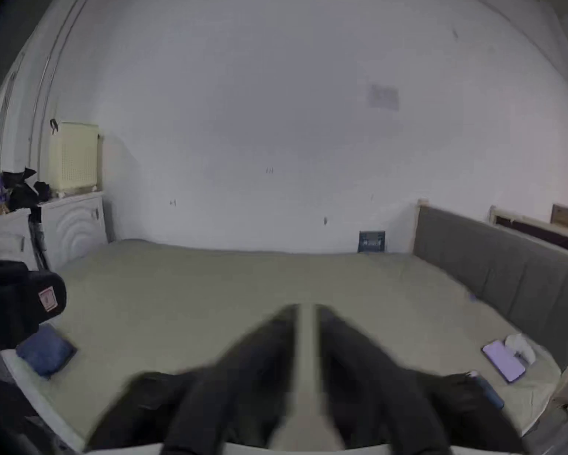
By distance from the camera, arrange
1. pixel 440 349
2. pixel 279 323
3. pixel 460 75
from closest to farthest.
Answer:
1. pixel 279 323
2. pixel 440 349
3. pixel 460 75

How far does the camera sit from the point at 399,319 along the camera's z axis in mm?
574

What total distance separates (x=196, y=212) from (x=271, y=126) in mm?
690

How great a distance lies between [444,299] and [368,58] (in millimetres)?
1407

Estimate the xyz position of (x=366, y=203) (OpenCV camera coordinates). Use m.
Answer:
(0.497, -0.143, 1.191)

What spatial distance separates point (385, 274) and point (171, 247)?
123.8 centimetres

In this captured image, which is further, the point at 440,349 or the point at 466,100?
the point at 466,100

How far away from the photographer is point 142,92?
107.9cm

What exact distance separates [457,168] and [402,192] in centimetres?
50.3

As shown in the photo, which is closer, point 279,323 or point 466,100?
point 279,323

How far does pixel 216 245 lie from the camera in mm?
1284

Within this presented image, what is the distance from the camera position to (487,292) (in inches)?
20.02

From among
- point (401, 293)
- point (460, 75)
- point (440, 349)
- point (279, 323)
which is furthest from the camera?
point (460, 75)

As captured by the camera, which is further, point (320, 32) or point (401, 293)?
point (320, 32)

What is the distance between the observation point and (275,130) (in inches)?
44.19

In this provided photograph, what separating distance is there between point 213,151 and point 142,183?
58.9 centimetres

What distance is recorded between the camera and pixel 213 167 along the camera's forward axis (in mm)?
1188

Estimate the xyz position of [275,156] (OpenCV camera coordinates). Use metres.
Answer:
(-0.052, -0.402, 1.157)

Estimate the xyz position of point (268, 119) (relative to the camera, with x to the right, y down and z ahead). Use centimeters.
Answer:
(-10.0, -62.1, 110.8)

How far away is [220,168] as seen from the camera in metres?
1.187

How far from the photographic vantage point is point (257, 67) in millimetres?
1029

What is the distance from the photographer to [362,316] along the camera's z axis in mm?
622

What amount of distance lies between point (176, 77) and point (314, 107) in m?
0.963
